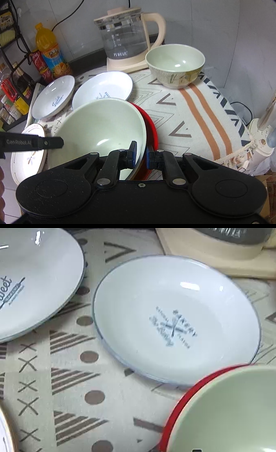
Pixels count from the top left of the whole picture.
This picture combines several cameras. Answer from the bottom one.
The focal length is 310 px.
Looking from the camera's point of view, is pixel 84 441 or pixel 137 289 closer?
pixel 84 441

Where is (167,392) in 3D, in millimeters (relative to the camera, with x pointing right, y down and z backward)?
(28, 49, -281)

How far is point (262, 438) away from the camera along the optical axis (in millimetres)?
208

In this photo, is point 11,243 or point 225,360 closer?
point 225,360

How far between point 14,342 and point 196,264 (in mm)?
223

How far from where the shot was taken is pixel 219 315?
0.340 metres

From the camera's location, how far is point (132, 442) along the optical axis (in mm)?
248

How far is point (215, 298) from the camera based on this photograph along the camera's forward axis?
1.134 feet

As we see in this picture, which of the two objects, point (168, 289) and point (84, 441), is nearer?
point (84, 441)

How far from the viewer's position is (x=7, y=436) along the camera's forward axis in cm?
21.0

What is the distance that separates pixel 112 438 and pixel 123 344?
0.093m

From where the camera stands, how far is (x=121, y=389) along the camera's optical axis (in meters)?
0.277

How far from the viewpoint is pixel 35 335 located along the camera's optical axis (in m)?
0.302

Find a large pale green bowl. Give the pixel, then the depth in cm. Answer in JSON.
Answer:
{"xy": [269, 431], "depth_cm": 20.7}

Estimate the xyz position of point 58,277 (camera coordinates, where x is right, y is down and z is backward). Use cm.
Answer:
(-9.1, -7.2, -33.6)

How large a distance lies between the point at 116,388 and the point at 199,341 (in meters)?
0.104

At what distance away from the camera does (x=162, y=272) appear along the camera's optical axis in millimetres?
352

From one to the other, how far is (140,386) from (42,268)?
0.191 m

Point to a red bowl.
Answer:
(172, 422)
